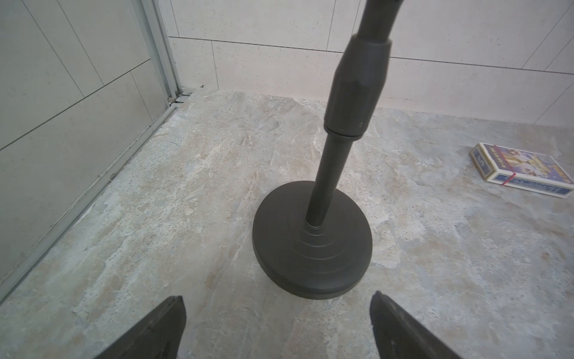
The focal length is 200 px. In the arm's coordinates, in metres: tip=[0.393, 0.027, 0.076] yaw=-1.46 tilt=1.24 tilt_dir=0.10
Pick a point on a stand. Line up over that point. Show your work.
Stand: at (311, 229)
Going straight down, the gripper lands at: (275, 332)
Gap right in the image ≈ 0.031 m
Gap up in the image ≈ 0.070 m
Image right, in the arm's axes = (cos(yaw), sin(yaw)) = (cos(-1.46), sin(-1.46)) = (0.111, -0.994)
Image up, in the arm's axes = (-sin(yaw), cos(yaw)) = (0.994, 0.111)
Move = gap right × image right + gap up × image up = 0.031 × (0.111, -0.994) + 0.070 × (0.994, 0.111) = (0.073, -0.023) m
New position = tip + move = (0.393, 0.027) + (0.073, -0.023) = (0.466, 0.004) m
Distance to move = √(0.073² + (-0.023)²) = 0.077 m
Lined up already (within 0.02 m)? 0.077 ≥ 0.02, so no
